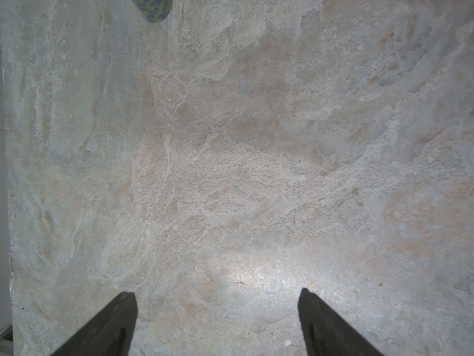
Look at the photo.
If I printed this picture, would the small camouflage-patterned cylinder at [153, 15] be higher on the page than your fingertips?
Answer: Yes.
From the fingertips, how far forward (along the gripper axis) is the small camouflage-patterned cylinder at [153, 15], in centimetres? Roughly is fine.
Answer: About 20 centimetres.
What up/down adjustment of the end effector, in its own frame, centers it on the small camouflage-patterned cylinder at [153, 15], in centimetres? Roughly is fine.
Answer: 14 centimetres up.
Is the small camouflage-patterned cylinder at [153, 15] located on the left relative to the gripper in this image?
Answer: Yes
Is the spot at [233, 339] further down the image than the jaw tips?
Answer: Yes.
